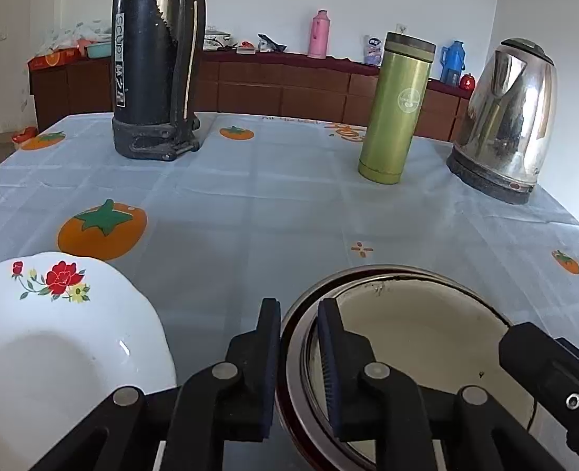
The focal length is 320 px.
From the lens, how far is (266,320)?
0.106 meters

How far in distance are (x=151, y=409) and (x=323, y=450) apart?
5.3 cm

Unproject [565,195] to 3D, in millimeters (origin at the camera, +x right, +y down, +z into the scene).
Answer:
(1601, -217, 1364)

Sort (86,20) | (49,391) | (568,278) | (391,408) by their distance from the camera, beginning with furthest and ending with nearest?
(86,20)
(568,278)
(49,391)
(391,408)

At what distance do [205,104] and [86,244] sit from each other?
1986mm

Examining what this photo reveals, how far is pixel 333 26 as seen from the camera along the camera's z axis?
1982mm

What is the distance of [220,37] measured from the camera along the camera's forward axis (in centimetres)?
191.2

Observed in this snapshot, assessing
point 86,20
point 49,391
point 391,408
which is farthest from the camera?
point 86,20

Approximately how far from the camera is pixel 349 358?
85 mm

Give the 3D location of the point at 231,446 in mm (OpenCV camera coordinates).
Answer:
(-30, 107, 138)

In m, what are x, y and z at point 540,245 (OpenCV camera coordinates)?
(0.321, 0.016, 0.323)

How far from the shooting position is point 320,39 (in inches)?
76.20

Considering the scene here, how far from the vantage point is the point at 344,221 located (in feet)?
1.028

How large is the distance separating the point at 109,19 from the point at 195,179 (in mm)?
2575

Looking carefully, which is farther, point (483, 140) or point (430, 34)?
point (430, 34)

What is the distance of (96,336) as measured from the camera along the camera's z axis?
0.488 feet

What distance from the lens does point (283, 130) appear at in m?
0.511

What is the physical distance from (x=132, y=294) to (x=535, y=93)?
0.531m

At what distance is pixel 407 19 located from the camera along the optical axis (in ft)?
6.272

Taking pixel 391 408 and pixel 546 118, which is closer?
pixel 391 408

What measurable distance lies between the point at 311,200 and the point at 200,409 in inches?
11.30

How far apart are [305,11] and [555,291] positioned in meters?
2.365

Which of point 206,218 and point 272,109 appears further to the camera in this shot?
point 272,109
